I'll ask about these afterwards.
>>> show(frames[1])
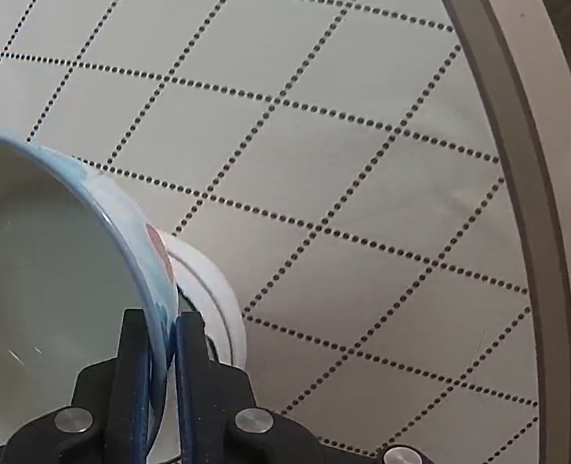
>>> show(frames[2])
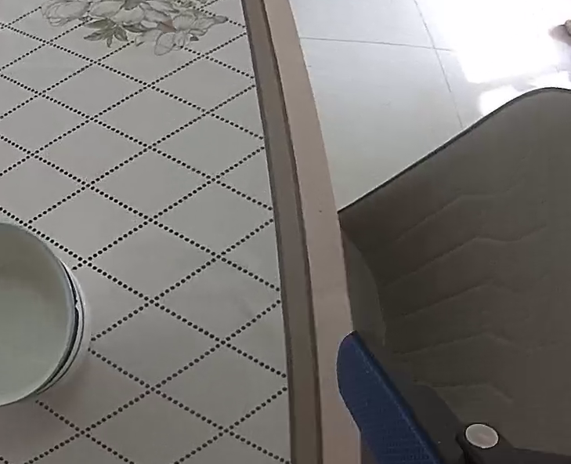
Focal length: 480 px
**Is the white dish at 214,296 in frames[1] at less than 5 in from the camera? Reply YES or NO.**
NO.

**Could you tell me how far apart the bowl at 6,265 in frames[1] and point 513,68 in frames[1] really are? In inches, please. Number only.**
9.8

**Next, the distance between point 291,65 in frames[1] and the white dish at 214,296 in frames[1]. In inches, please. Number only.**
4.8

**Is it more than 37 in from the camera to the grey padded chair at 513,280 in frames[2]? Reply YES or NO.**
NO.

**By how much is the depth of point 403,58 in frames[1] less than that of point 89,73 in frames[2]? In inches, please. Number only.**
7.6

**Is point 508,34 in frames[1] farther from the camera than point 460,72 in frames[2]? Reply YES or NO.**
NO.

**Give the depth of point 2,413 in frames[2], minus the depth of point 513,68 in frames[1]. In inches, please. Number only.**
3.4

